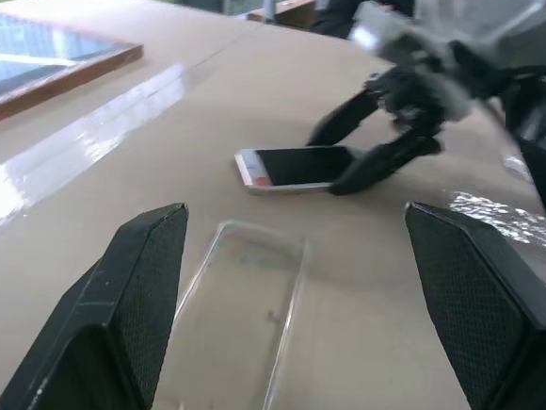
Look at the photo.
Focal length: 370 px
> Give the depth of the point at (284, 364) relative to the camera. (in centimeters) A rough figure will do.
The camera is 18 centimeters from the point at (284, 364).
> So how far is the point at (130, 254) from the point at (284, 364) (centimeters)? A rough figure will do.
13 centimeters or so.
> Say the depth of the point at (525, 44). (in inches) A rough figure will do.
Close to 9 inches.
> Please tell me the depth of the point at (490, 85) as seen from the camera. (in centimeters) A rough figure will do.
About 25 centimeters.
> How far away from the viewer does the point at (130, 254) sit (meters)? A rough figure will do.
0.07 meters from the camera.
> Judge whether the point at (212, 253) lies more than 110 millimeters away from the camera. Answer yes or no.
yes
